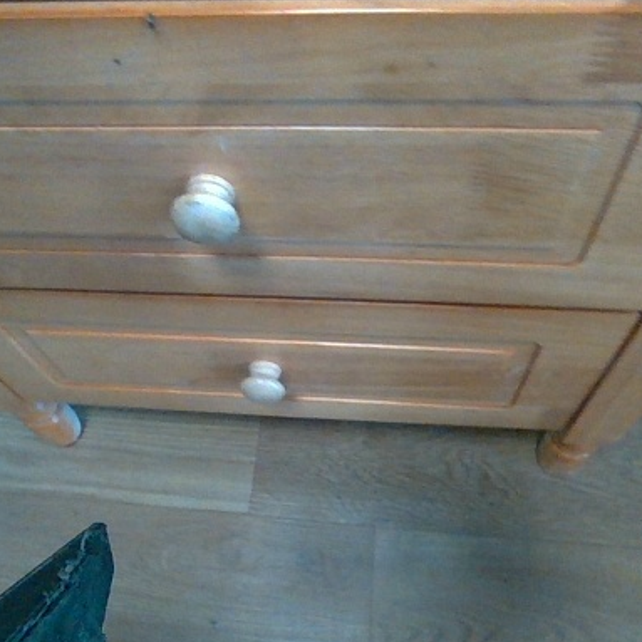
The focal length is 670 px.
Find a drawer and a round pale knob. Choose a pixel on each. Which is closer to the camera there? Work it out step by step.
Drawer: at (476, 366), depth ≈ 37.3 cm
Round pale knob: at (205, 217), depth ≈ 25.3 cm
Compare the depths: 25.3 < 37.3
Closer to the camera: round pale knob
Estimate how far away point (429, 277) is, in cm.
29.8
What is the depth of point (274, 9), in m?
0.19
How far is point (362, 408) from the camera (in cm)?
44.1
